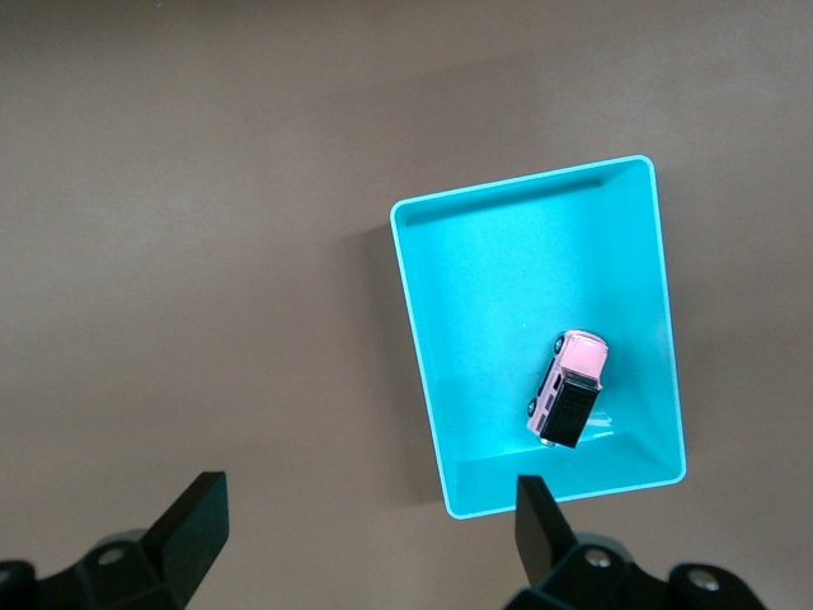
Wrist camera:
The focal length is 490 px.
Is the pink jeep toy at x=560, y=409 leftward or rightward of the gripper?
Right

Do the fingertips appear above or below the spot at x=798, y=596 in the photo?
Above

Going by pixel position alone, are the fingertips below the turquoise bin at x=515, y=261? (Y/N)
Y

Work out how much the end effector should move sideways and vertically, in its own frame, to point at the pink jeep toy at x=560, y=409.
Right 17.2 cm and down 8.7 cm

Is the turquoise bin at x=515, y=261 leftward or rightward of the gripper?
Right

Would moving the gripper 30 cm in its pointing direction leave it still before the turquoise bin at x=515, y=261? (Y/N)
Y

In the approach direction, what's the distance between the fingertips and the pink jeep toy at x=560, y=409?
33.8 cm

